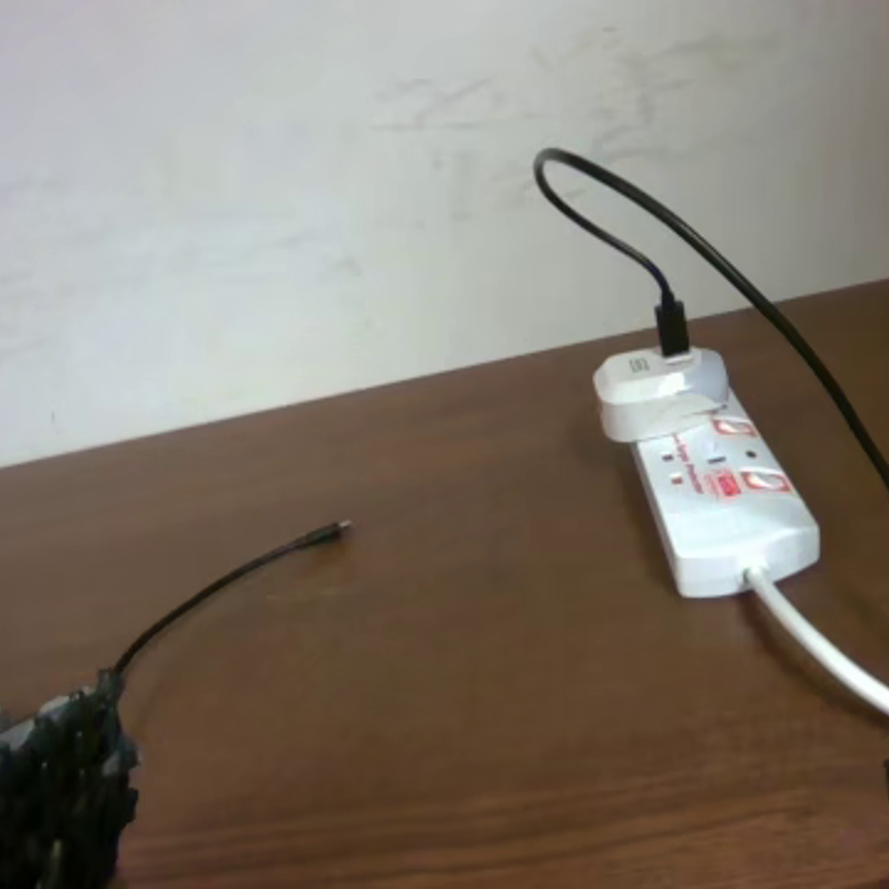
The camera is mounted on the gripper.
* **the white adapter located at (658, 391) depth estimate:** 42 cm.
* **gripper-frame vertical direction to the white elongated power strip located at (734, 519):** Down.
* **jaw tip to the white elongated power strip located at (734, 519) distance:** 28 cm.
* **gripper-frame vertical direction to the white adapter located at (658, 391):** Down.
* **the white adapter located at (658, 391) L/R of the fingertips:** Right.
